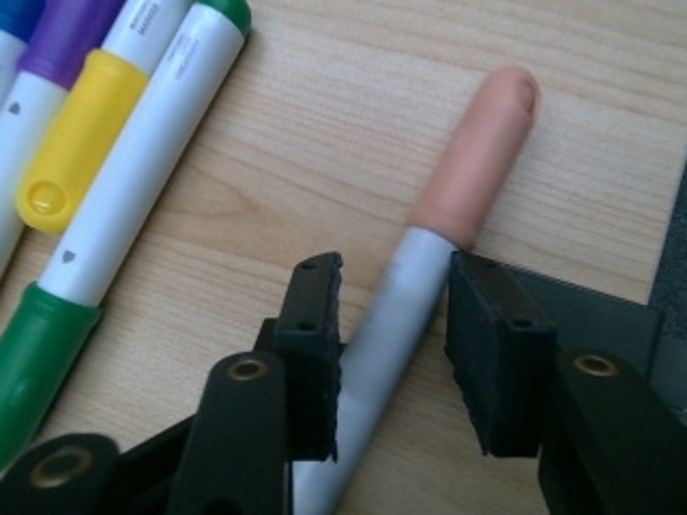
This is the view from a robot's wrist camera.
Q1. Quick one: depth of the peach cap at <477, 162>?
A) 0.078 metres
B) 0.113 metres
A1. B

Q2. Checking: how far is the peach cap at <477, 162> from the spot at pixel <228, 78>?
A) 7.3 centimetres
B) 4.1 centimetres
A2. A

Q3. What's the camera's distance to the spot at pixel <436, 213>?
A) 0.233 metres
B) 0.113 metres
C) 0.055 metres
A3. B

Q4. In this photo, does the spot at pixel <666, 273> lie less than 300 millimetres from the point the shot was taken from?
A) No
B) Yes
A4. A

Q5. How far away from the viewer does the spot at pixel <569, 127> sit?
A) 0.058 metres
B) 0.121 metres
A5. B

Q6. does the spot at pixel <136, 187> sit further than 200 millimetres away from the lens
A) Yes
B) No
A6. B

